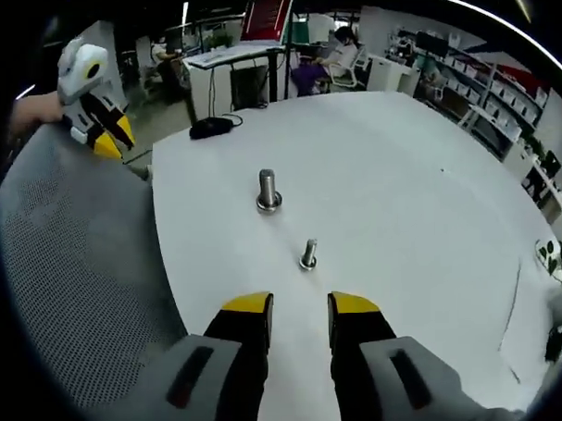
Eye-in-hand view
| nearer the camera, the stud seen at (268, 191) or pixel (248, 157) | The stud seen at (268, 191) |
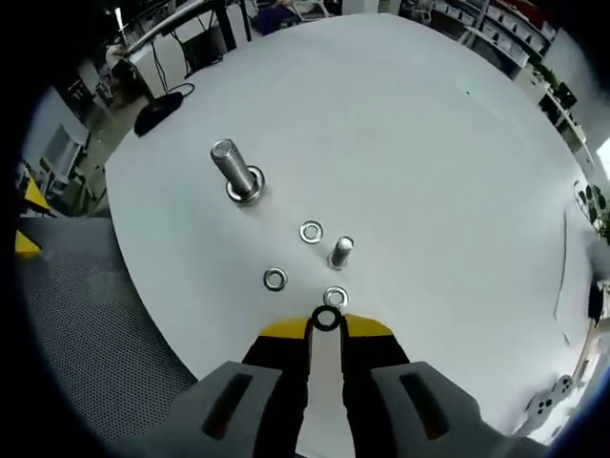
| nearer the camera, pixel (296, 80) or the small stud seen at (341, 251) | The small stud seen at (341, 251) |
